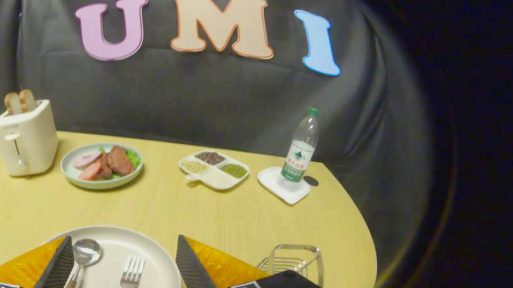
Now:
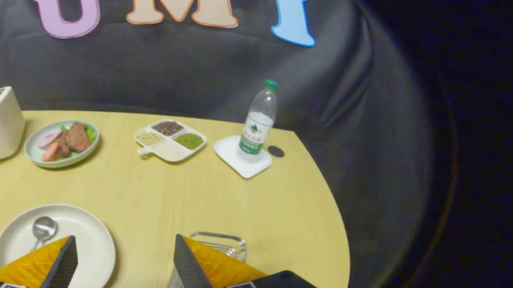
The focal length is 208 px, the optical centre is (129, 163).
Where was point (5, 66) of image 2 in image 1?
[40, 82]
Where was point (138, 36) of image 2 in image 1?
[179, 64]
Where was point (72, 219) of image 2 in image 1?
[123, 244]
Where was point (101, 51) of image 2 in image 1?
[144, 77]
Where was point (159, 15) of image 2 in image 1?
[202, 43]
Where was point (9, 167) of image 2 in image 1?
[40, 183]
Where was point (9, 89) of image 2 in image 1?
[47, 102]
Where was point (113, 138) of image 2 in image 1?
[156, 165]
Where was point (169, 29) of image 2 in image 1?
[209, 58]
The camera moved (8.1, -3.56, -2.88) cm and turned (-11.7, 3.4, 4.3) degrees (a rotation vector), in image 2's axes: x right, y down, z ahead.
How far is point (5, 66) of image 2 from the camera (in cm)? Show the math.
Same point in image 1: (40, 82)
Lens distortion: too large to triangulate
Depth by eye ≈ 73.8 cm
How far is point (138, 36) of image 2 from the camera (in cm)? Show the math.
Same point in image 1: (179, 64)
Lens distortion: too large to triangulate
Depth by eye ≈ 56.7 cm
